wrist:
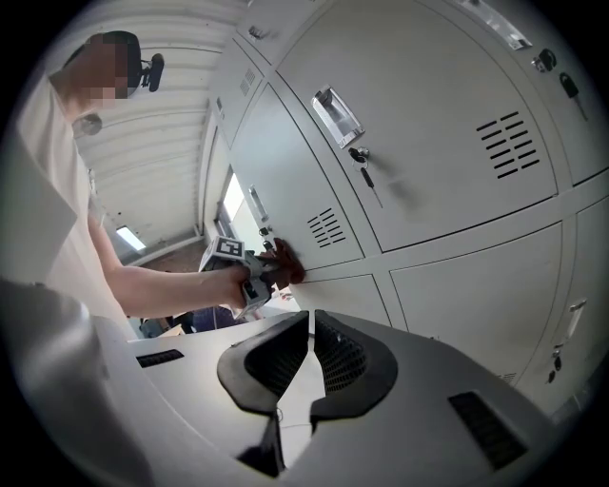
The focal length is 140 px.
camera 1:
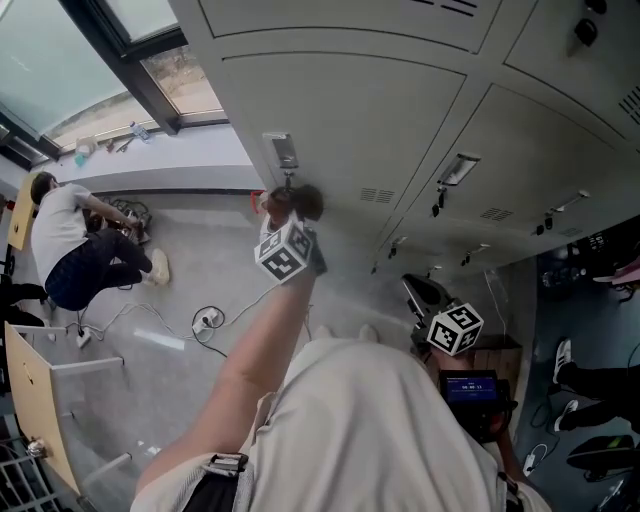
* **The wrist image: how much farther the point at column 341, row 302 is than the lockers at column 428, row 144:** 7.3 inches
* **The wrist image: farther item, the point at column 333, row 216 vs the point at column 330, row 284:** the point at column 330, row 284
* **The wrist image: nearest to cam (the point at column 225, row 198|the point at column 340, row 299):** the point at column 340, row 299
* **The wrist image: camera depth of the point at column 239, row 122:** 12.4 inches
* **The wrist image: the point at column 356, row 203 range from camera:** 8.0 inches
